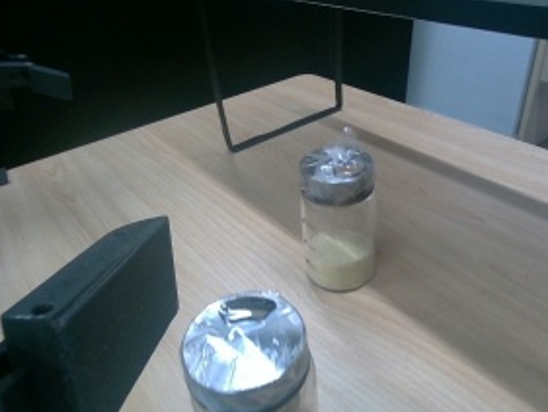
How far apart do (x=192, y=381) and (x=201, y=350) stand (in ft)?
0.041

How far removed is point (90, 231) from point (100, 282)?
1.444ft

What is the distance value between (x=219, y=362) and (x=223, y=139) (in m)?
0.488

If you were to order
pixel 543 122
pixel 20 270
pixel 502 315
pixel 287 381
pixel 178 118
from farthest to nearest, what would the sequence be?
pixel 543 122
pixel 178 118
pixel 20 270
pixel 502 315
pixel 287 381

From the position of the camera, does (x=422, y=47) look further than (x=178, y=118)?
Yes

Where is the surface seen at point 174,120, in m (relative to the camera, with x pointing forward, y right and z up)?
(0.720, -0.159, 0.140)

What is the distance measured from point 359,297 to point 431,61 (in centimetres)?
185.9

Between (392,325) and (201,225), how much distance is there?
231 millimetres

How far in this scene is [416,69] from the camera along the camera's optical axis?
200.0cm

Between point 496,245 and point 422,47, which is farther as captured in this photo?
point 422,47

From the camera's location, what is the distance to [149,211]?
49.7 cm

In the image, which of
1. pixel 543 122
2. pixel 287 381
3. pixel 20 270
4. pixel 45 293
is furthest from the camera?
pixel 543 122

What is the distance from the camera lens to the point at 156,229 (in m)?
0.087

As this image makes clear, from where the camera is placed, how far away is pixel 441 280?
35.0cm

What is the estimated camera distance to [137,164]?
59.8 cm

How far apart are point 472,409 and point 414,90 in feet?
6.654

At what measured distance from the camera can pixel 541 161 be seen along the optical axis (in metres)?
0.479

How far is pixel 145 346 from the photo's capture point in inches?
3.34

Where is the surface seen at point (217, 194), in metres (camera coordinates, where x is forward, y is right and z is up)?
(0.511, -0.064, 0.014)

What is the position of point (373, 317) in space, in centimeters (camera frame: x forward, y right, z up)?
(33.0, 7.9, -8.8)

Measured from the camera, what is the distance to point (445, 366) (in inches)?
11.22

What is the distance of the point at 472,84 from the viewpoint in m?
1.785

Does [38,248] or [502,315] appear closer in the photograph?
[502,315]
